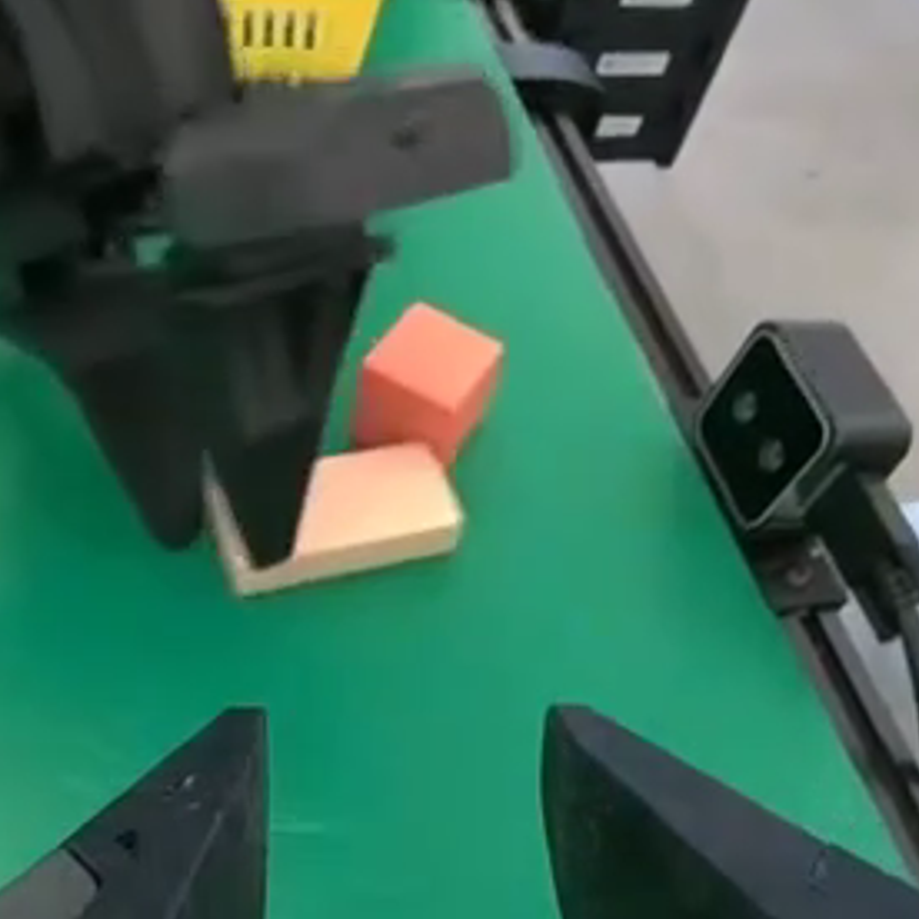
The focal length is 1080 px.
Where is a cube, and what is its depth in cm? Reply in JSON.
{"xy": [427, 377], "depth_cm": 28.4}
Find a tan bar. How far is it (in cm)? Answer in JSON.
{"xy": [374, 514], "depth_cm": 27.7}
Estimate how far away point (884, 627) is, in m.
0.27
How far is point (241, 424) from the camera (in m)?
0.23
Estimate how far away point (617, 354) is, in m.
0.34
